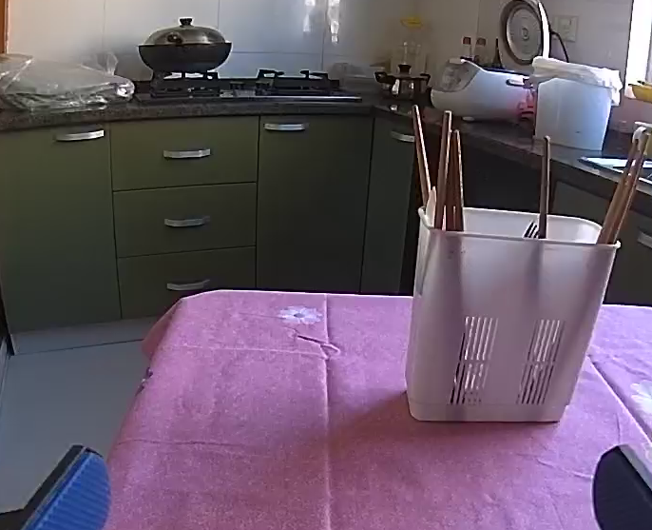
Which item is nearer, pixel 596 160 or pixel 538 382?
pixel 538 382

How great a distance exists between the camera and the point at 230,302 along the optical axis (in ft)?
2.06

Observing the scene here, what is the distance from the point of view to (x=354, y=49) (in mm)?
2398

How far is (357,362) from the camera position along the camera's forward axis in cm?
52.4

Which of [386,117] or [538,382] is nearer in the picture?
[538,382]

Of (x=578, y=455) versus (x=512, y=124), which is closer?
(x=578, y=455)

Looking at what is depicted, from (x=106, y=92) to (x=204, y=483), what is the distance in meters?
1.64

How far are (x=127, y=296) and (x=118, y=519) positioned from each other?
5.361 ft

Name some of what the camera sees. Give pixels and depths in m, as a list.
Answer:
- white slotted holder (512,324): 0.404 m
- pink flowered cloth (317,524): 0.335 m

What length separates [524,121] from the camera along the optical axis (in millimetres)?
1650

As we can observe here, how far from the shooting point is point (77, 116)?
158.9 cm

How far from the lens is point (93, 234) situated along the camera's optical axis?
1.74 metres

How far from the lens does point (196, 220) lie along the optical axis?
1857mm

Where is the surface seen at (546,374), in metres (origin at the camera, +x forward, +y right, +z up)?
(0.423, 0.170, -0.083)

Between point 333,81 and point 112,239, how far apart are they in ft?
3.53

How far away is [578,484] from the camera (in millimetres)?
371

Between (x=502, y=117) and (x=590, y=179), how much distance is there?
0.62 m

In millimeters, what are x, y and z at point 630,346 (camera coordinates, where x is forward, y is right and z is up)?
(568, 329, -86)
